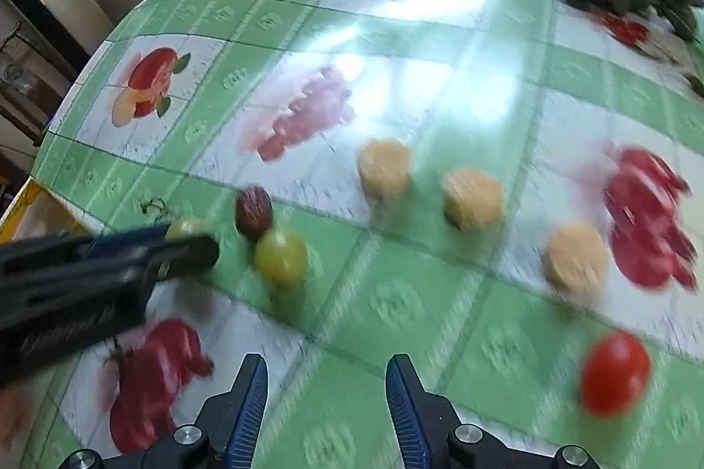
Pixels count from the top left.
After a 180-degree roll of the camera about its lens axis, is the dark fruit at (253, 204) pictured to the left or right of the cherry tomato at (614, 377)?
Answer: right
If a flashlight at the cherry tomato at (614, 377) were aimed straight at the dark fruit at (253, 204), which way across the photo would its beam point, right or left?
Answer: left
